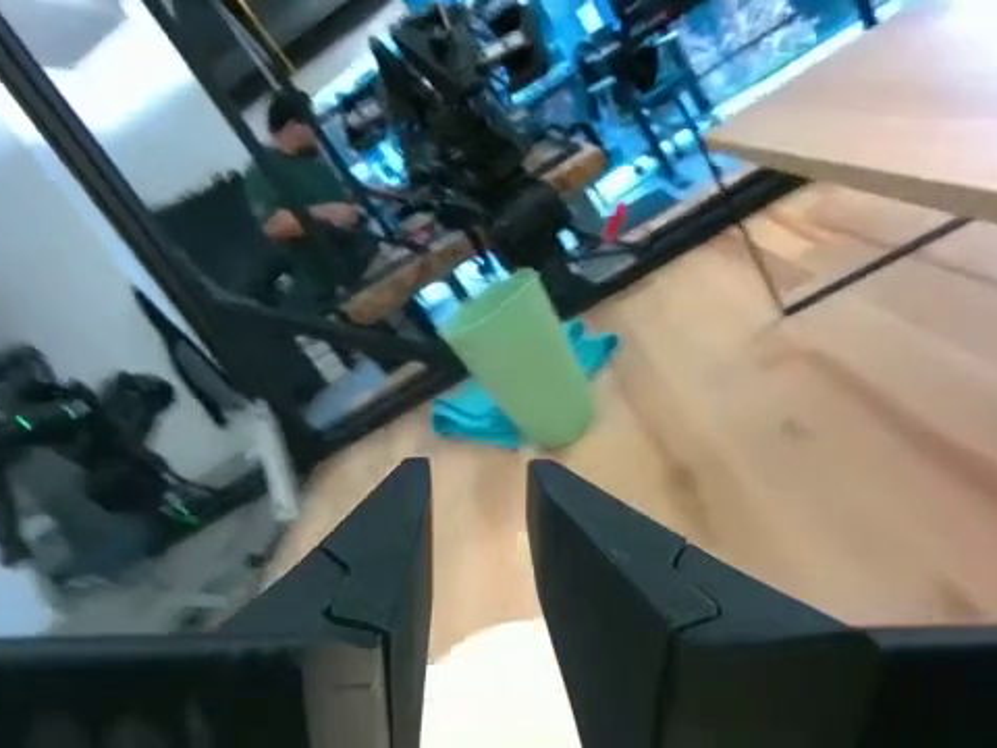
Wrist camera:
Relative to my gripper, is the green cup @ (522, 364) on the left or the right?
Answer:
right
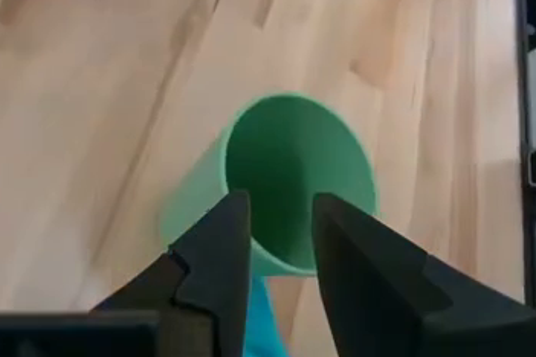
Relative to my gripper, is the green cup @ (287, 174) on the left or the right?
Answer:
right
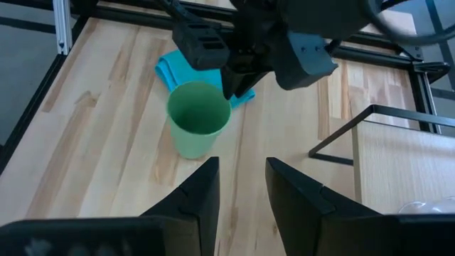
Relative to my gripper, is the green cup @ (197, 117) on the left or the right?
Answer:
left
